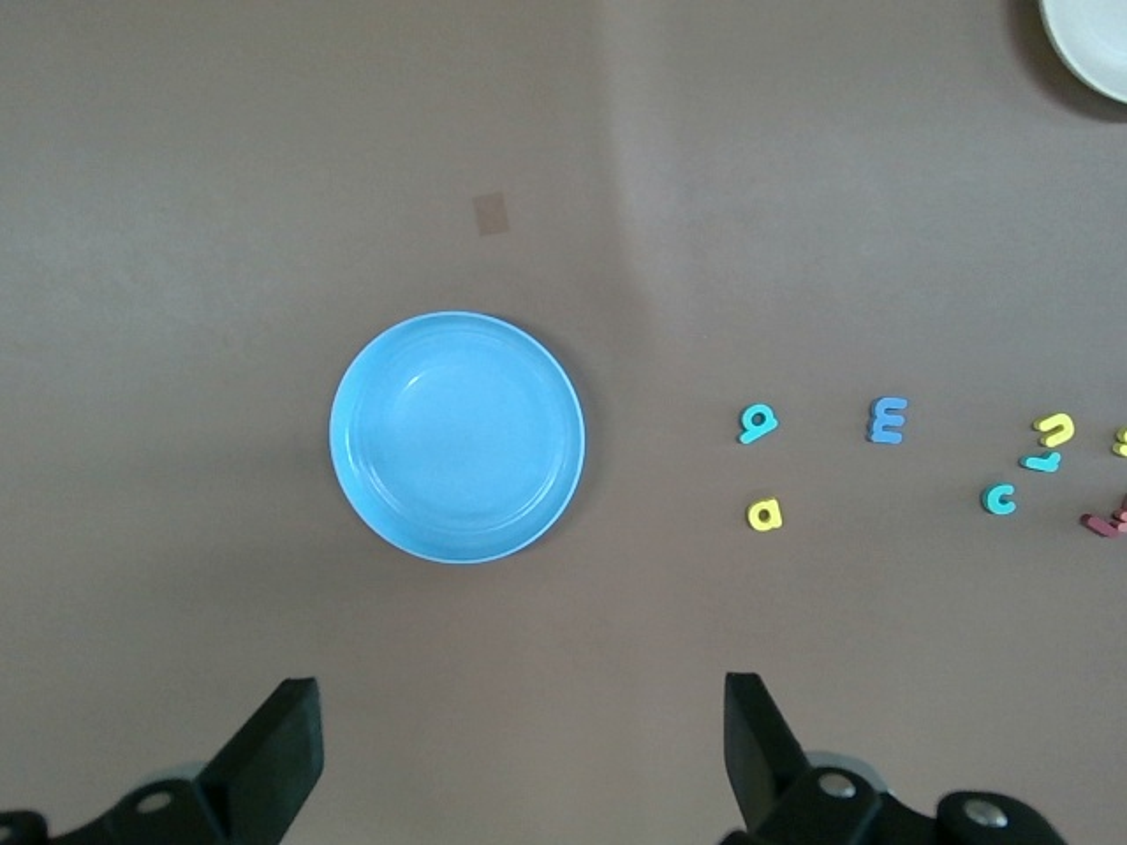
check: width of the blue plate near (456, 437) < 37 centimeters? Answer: Yes
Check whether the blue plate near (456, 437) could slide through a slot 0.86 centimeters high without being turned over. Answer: No
